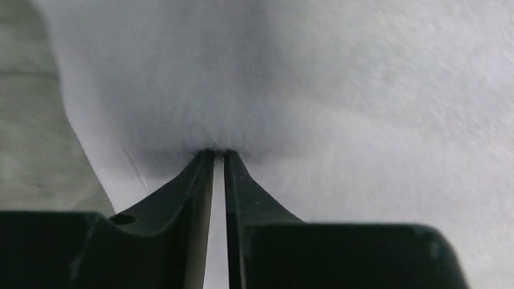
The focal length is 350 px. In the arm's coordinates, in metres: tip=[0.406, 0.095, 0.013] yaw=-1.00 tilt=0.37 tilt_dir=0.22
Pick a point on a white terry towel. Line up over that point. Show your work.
White terry towel: pixel (329, 41)
Where the gripper would land: (217, 155)
Offset right in the image ≈ 0.042 m
Offset up in the image ≈ 0.050 m
Image right, in the arm's axes = (cos(yaw), sin(yaw)) = (cos(-1.00), sin(-1.00)) = (0.540, -0.841)
Image up, in the arm's axes = (-sin(yaw), cos(yaw)) = (0.841, 0.540)
Move = offset right × image right + offset up × image up = 0.042 × (0.540, -0.841) + 0.050 × (0.841, 0.540) = (0.065, -0.008) m
Target = tip + move = (0.406, 0.095) + (0.065, -0.008) = (0.471, 0.087) m
Length of the move = √(0.065² + (-0.008)²) = 0.065 m
Lined up before moving (within 0.02 m)? 0.065 ≥ 0.02, so no
